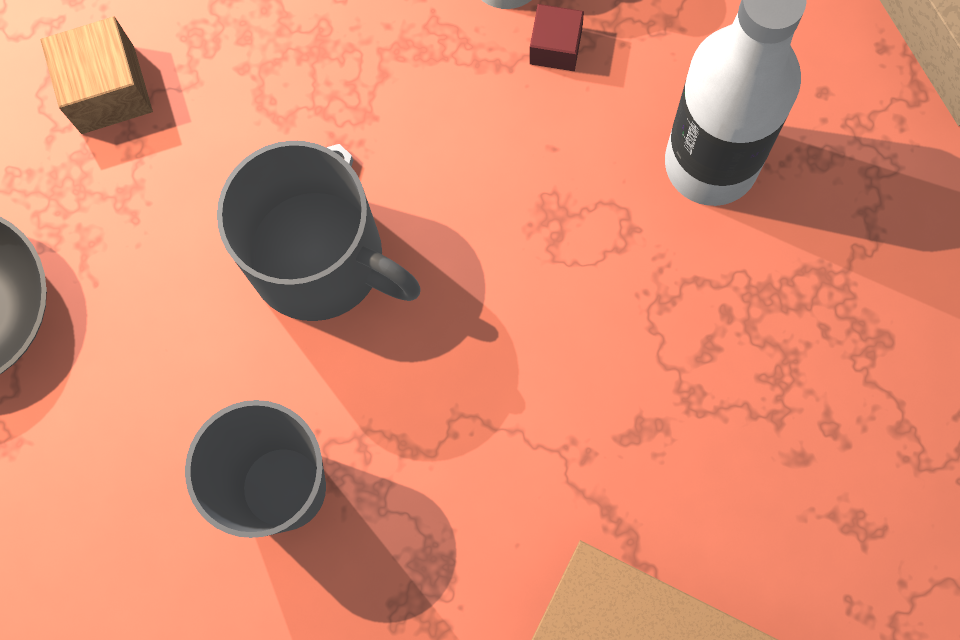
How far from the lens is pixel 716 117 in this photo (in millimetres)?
768

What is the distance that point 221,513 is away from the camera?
79.6cm

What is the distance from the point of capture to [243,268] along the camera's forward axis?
806 mm

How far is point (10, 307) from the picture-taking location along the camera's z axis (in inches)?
35.29

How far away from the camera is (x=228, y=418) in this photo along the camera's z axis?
2.593 feet

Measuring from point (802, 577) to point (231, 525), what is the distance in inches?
13.22

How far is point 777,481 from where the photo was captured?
33.96 inches

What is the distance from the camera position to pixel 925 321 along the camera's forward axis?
0.882 metres

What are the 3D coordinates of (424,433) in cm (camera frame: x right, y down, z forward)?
(-3.4, 6.9, 87.5)

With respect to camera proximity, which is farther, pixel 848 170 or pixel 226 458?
pixel 848 170

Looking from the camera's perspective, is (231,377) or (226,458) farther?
(231,377)

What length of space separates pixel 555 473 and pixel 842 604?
185 millimetres

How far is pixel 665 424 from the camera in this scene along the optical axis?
87.2 centimetres

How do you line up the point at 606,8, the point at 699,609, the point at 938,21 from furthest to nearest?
the point at 606,8 > the point at 938,21 > the point at 699,609

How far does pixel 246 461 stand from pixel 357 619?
4.52 inches

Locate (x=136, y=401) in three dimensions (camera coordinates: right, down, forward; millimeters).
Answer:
(-212, 50, 885)

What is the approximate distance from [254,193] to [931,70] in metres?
0.431
